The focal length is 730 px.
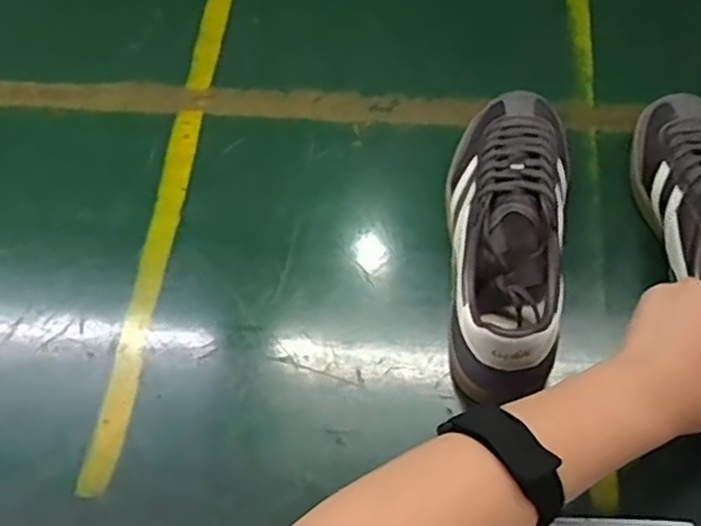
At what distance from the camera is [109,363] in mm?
565

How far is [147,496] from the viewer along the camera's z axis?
1.658ft

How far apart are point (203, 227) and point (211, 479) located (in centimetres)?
21.0

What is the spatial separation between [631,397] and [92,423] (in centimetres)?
37.7

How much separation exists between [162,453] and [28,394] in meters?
0.116

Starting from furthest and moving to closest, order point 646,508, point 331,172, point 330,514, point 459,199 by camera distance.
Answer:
point 331,172
point 459,199
point 646,508
point 330,514

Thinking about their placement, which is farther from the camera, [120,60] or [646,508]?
[120,60]

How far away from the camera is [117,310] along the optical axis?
584 mm

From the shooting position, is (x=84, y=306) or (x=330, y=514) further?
(x=84, y=306)

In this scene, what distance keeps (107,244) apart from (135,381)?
0.406 ft

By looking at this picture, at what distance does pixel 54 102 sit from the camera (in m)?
0.678

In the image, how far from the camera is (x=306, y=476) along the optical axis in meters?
0.510

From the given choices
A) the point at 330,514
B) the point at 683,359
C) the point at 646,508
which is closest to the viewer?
the point at 330,514

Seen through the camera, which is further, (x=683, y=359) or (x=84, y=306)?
(x=84, y=306)

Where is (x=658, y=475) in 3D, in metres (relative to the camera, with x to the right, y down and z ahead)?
(0.214, 0.148, 0.482)

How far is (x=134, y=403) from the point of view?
21.45 inches

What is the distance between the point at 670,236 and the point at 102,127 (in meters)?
0.482

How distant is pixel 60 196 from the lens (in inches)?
25.00

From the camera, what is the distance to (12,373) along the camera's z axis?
0.568 meters

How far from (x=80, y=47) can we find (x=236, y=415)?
432 millimetres

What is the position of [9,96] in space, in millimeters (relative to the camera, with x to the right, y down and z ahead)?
(-300, -148, 688)

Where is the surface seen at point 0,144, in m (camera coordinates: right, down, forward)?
(-0.294, -0.100, 0.658)

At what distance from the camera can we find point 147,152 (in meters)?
0.651
